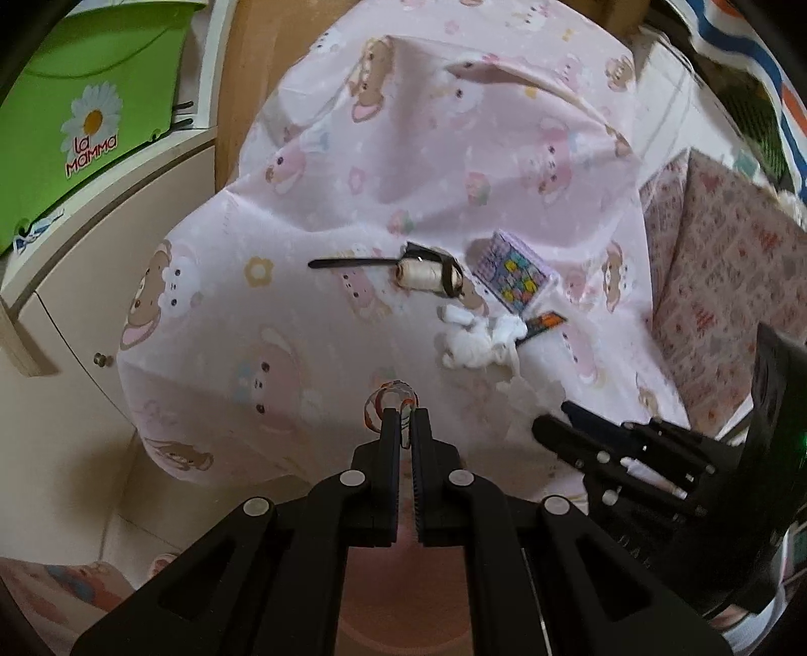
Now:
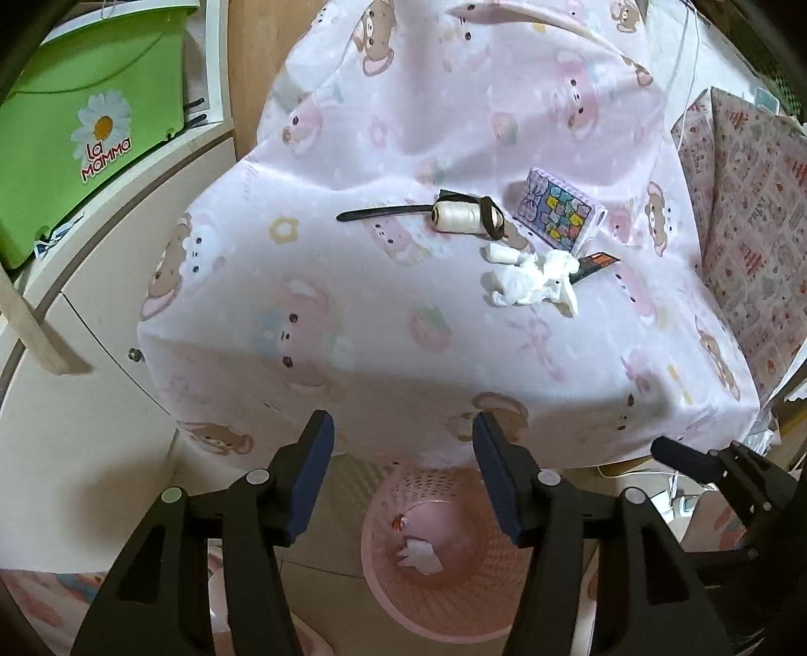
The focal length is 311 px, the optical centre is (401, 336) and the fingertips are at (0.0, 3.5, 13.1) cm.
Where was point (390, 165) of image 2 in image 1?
[363, 212]
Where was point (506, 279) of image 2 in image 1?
[456, 344]
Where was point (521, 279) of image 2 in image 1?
[470, 344]
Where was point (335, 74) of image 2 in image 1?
[325, 119]
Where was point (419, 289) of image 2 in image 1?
[378, 348]
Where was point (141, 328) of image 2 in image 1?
[122, 357]
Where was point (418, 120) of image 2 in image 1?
[396, 171]
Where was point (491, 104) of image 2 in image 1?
[468, 165]
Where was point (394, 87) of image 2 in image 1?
[379, 136]
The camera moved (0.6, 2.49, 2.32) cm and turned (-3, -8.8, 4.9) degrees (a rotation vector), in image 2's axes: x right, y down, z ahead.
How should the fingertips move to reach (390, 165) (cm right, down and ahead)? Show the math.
Same point in image 1: (363, 212)
Lens distortion: too large to triangulate
Depth ~ 25.2 cm
Right of the camera ~ -1.0 cm
Down from the camera ~ -15.6 cm
Offset = (right, down, depth) - fingertips = (-1.0, -15.6, 25.2) - (0.0, 3.5, 13.1) = (-1.0, -19.1, 12.1) cm
Between the fingers? no
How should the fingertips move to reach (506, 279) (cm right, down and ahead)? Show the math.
Same point in image 1: (456, 344)
Lens distortion: too large to triangulate
Depth ~ 17.8 cm
Right of the camera ~ 6.3 cm
Down from the camera ~ -3.5 cm
Offset = (right, down, depth) - fingertips = (6.3, -3.5, 17.8) - (0.0, 3.5, 13.1) = (6.3, -7.0, 4.7) cm
Between the fingers? no
